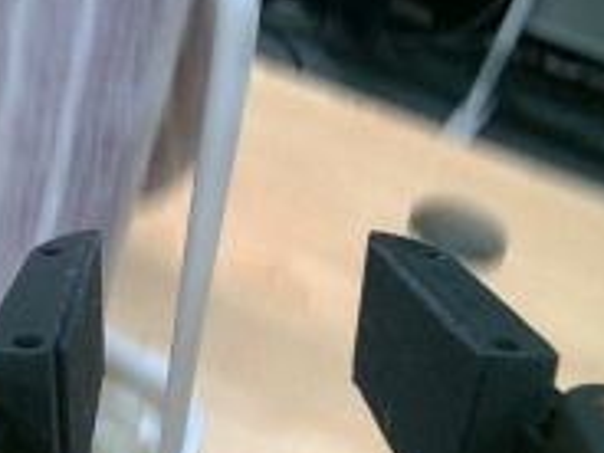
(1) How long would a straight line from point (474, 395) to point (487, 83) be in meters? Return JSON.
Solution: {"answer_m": 1.6}
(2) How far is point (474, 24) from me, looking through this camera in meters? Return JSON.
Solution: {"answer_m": 1.9}
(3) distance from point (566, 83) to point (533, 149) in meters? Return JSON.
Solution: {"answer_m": 0.4}
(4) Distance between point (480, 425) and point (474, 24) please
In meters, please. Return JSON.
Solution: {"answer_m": 1.9}
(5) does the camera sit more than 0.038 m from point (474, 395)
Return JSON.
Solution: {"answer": true}
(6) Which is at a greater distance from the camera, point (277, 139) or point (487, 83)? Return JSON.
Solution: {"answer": "point (487, 83)"}
